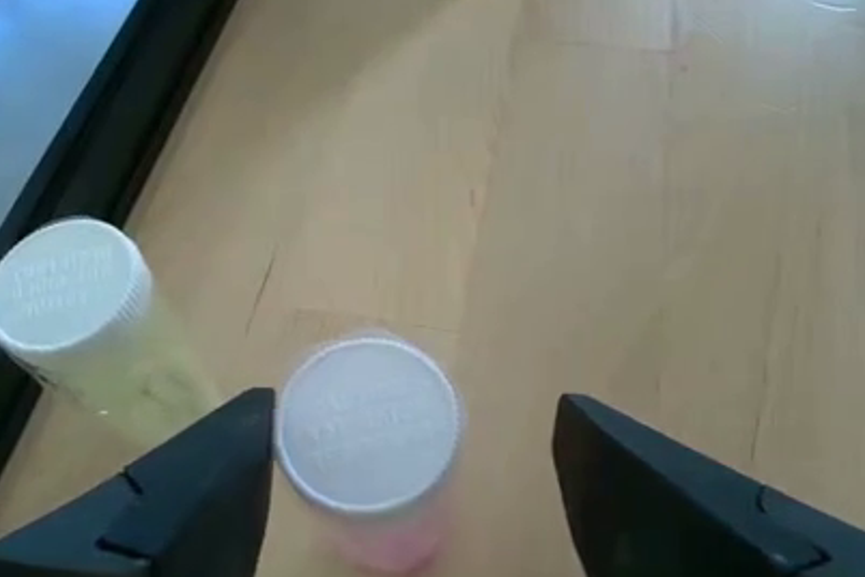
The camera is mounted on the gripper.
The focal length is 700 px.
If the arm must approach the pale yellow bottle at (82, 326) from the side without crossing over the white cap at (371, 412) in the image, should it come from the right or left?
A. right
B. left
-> B.
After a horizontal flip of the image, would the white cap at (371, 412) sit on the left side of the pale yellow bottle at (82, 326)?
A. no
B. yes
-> B.
